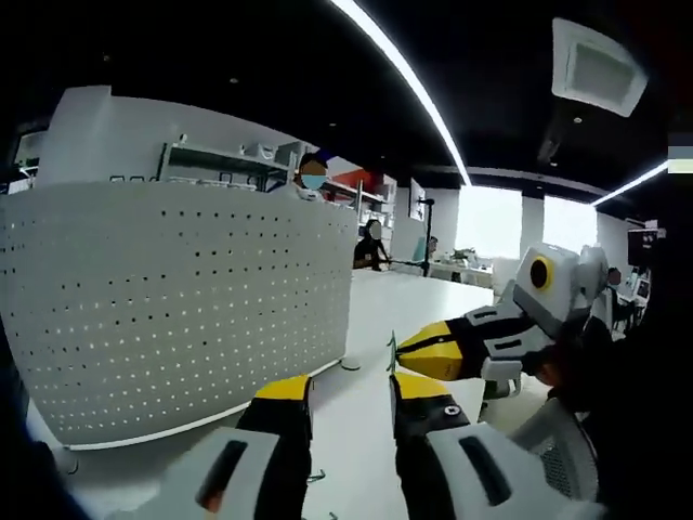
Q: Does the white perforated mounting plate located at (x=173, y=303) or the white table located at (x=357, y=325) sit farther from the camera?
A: the white table
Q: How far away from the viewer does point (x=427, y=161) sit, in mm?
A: 4571 millimetres
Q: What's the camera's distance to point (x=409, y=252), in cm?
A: 532.9 centimetres
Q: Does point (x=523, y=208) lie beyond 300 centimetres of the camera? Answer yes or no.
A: yes
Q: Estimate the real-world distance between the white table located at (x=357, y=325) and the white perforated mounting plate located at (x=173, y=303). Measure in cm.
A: 64.3 centimetres
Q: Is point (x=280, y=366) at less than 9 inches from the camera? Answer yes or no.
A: no
